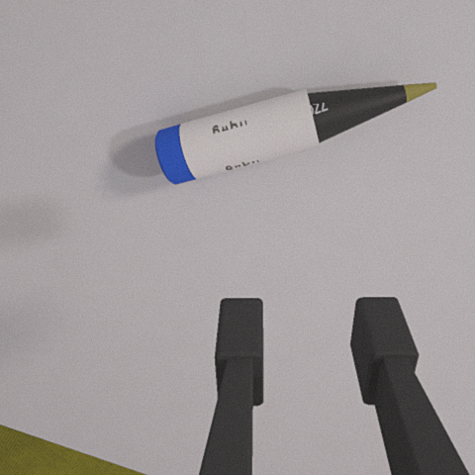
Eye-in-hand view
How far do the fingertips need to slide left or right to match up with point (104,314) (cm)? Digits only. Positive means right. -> -7.8
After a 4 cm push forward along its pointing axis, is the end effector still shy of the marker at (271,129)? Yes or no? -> yes
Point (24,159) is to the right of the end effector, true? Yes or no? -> no
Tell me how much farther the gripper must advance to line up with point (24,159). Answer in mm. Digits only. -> 84
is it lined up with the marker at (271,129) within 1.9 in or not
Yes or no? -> yes
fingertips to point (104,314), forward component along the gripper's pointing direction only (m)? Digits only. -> 0.085
